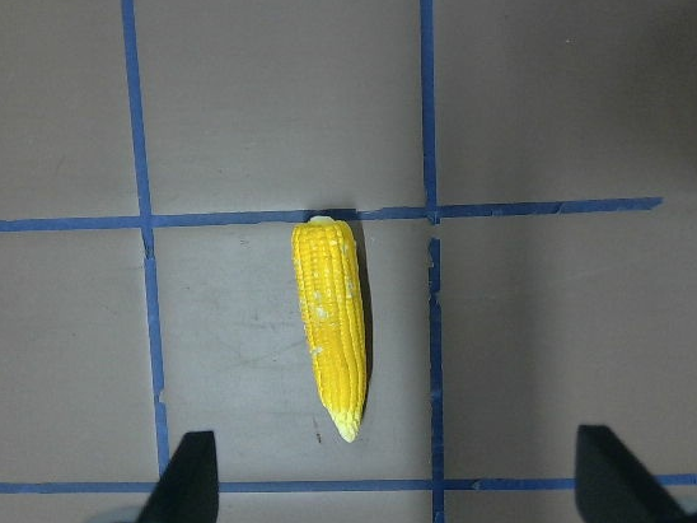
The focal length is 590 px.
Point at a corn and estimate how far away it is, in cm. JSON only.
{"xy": [323, 247], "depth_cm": 44.8}
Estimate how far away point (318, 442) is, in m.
0.518
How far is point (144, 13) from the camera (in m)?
0.477
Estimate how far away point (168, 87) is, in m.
0.484
